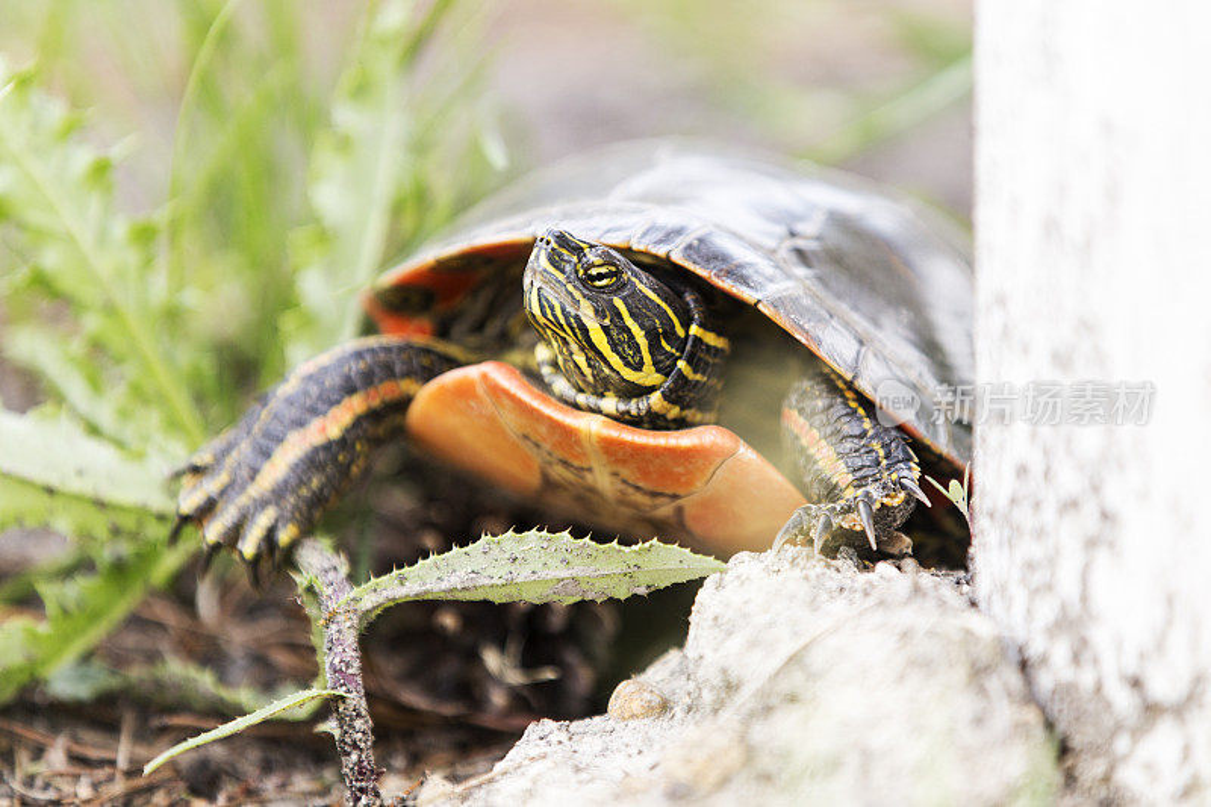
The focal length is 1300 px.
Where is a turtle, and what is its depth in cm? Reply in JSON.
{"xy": [638, 359], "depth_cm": 22.0}
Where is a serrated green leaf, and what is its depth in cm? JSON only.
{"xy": [538, 573], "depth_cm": 19.3}
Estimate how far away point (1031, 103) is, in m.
0.159
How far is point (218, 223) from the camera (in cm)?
31.5
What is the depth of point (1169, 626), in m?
0.149
